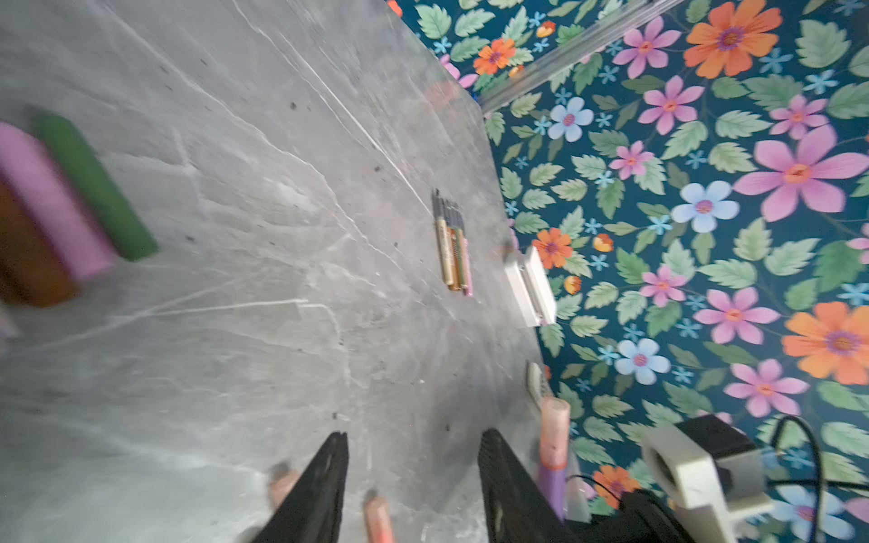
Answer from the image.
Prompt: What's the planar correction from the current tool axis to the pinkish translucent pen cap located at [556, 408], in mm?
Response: 82 mm to the right and 55 mm down.

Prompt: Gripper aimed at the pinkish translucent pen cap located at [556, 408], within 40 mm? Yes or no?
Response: No.

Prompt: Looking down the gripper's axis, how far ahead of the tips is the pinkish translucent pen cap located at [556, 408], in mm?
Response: 62 mm.

